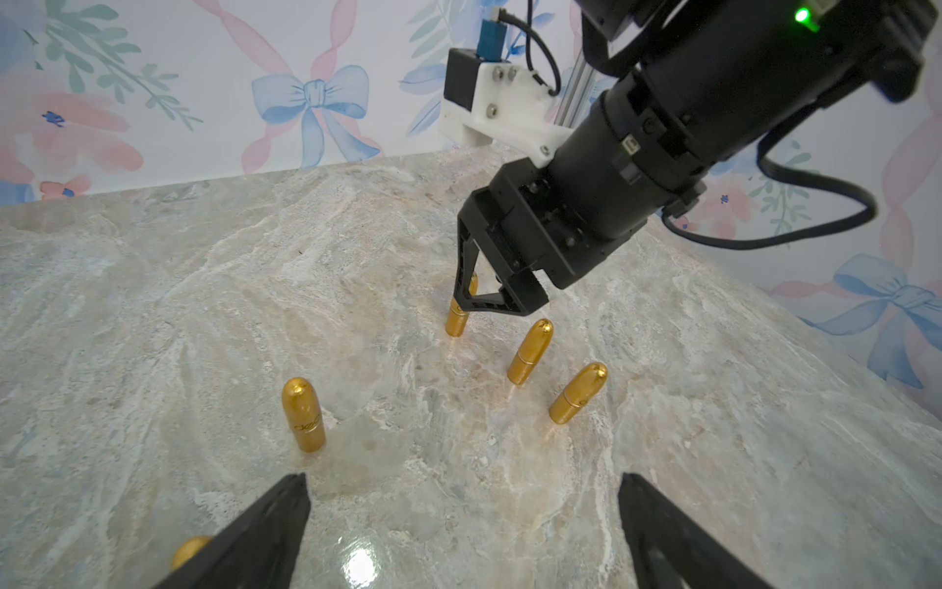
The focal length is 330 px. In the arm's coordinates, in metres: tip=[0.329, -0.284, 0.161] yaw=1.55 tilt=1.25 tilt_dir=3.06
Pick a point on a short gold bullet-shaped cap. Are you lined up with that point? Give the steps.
Short gold bullet-shaped cap: pixel (299, 397)
Where the gripper would land, going straight down: (417, 568)
Error right in the image ≈ -0.078 m
Error up in the image ≈ 0.060 m
Image right, in the arm's axes = (cos(yaw), sin(yaw)) = (cos(1.55), sin(1.55)) = (0.021, 1.000)
Image up, in the arm's axes = (-sin(yaw), cos(yaw)) = (-1.000, 0.021)
Move = error right × image right + error up × image up = -0.078 × (0.021, 1.000) + 0.060 × (-1.000, 0.021) = (-0.062, -0.077) m
New position = tip + move = (0.329, -0.284) + (-0.062, -0.077) = (0.267, -0.361) m
Length of the move = √((-0.062)² + (-0.077)²) = 0.099 m
Lined up (within 0.02 m)? 0.099 ≥ 0.02, so no
